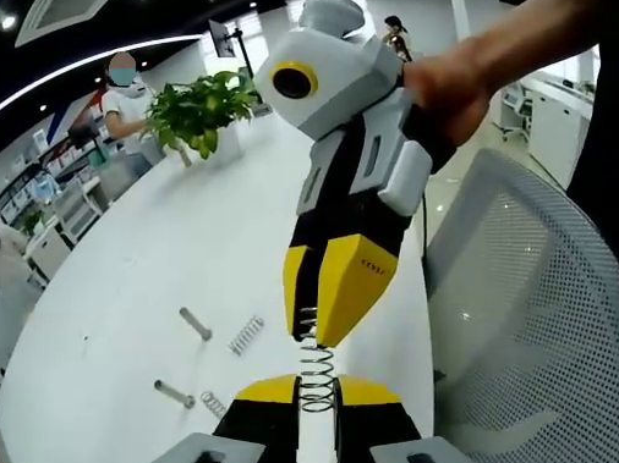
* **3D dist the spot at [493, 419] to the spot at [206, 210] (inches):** 25
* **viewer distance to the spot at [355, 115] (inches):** 6
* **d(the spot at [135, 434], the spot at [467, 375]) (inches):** 16
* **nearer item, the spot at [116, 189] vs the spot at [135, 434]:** spot at [135, 434]
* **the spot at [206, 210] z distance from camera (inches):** 22
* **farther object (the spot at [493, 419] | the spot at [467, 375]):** spot at [467, 375]
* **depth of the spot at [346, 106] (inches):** 5
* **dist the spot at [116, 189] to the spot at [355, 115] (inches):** 126
